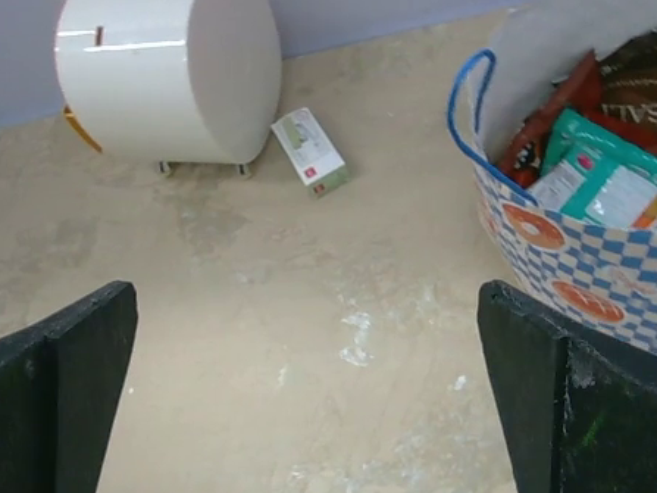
Tell me how far into the scene the paper bag located at (596,277) sits, measured from the camera. Use centimeters. 36.8 centimetres
Tell me how far into the scene the snacks located at (632,143) sits, measured from the camera. Use centimeters. 56.0 centimetres
Tell me how far into the scene the spot at pixel (106,330) sits, measured from the camera. Use centimeters. 12.6 centimetres
Tell me how far into the scene the spot at pixel (553,362) sits, measured from the camera. Use centimeters. 10.7 centimetres
